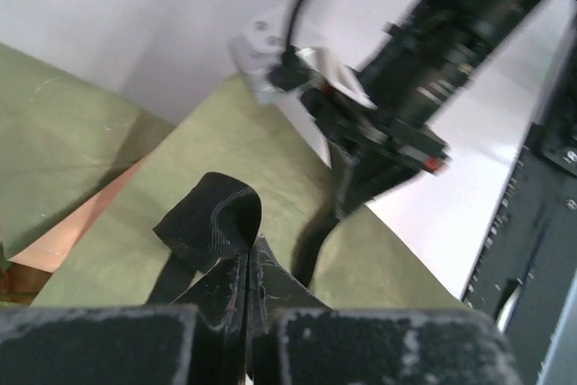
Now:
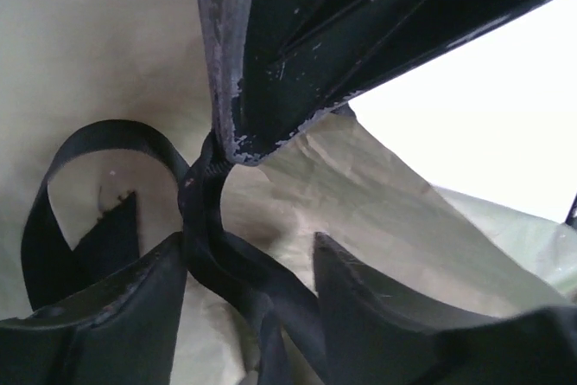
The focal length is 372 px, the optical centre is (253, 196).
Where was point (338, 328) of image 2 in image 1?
on the gripper
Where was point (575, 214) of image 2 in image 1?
[470, 289]
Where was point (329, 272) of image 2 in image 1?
on the gripper
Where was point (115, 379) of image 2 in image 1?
on the gripper
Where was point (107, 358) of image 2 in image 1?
on the gripper
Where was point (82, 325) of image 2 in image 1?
on the gripper
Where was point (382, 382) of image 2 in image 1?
on the gripper
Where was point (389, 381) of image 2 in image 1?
on the gripper
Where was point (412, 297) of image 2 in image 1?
on the gripper
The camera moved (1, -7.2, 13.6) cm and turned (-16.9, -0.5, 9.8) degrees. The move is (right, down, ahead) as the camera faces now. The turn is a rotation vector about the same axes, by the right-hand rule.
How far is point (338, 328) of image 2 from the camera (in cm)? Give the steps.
Match in image 1: it moves with the camera, so can't triangulate
Depth ~ 10.8 cm
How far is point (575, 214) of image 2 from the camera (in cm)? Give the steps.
Match in image 1: (470, 289)
Lens distortion: small
Corrected for the turn = (470, 289) rotated by (16.9, 0.5, -9.8) degrees = (474, 140)
Shift in x = 474 - 575 = -101 px
Pixels from centre = 474 - 253 = 221 px
Depth = (focal length * move right - pixels from centre * move ahead) / shift = (372 * 1 - 221 * 13.6) / (-101) = (372 - 3005.6) / (-101) = -2633.6 / (-101) = 26.1 cm
